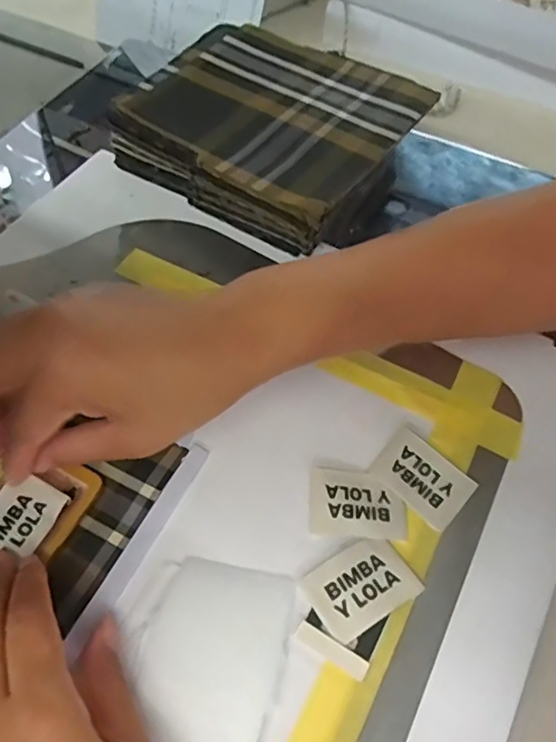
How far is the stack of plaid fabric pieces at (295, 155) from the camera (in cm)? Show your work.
Opposite edges: (115, 161), (438, 94)
Physical size ≈ 23.6 cm
Size in the image = √((438 − 115)² + (161 − 94)²) = 330 px
Focal length ≈ 580 px
Depth = focal length × physical size ÷ size in the image = 580 × 23.6 ÷ 330 = 41.5 cm
